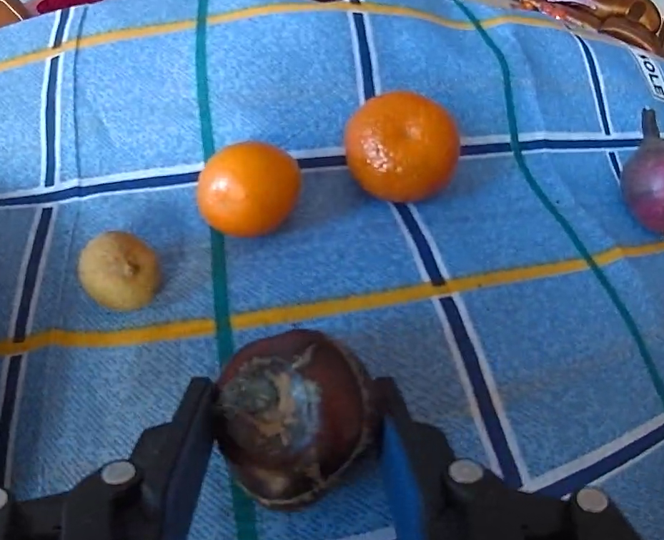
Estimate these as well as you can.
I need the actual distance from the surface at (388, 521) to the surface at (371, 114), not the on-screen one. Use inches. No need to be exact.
approx. 6 in
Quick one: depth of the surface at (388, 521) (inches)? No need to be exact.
approx. 4 in
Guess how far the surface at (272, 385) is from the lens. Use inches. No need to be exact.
approx. 4 in
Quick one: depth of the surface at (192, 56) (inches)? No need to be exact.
approx. 7 in
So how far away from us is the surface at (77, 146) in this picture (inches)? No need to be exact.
approx. 7 in
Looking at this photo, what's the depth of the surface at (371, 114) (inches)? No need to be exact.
approx. 7 in
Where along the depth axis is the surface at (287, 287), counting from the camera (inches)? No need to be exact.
approx. 6 in
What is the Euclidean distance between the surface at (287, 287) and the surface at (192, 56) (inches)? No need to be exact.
approx. 5 in
